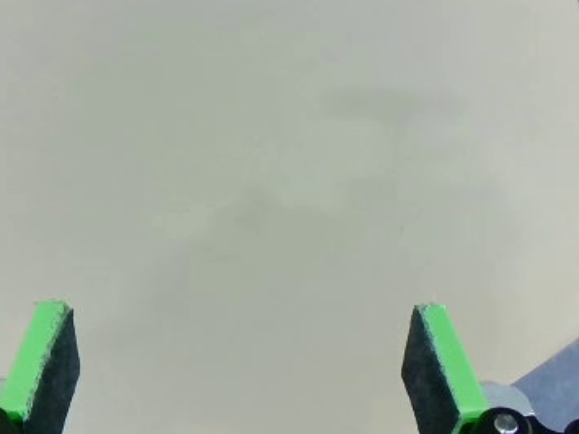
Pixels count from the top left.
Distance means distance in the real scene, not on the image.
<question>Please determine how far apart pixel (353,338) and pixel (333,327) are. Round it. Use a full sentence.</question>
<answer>Measured point to point, pixel (353,338) and pixel (333,327) are 2 cm apart.</answer>
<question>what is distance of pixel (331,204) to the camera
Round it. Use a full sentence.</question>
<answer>The camera's distance to pixel (331,204) comes out to 39 cm.</answer>
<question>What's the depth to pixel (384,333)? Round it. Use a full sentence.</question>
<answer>Pixel (384,333) is at a depth of 43 cm.</answer>
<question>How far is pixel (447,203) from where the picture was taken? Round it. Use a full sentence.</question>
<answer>The range from the camera to pixel (447,203) is 42 cm.</answer>
